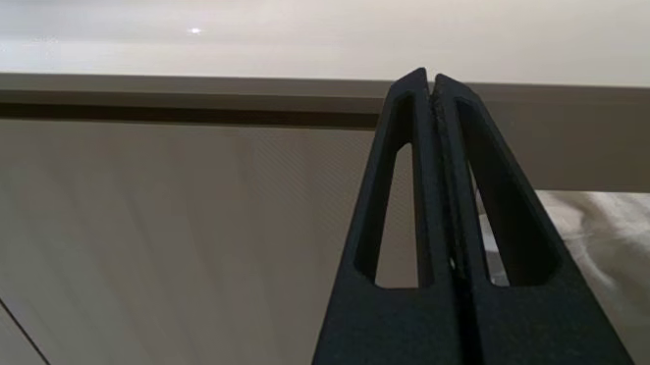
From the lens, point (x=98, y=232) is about 51 cm away.
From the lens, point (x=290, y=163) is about 43 cm away.
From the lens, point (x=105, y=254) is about 53 cm away.
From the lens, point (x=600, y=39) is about 39 cm away.
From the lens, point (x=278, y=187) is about 45 cm away.
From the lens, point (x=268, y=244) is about 50 cm away.
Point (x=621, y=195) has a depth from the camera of 70 cm.
